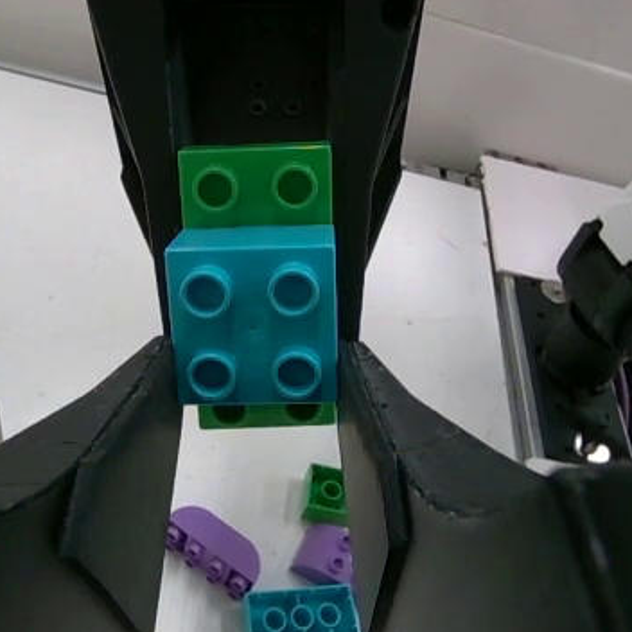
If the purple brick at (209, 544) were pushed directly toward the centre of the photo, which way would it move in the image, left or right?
right
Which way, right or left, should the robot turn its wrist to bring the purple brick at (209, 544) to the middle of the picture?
left
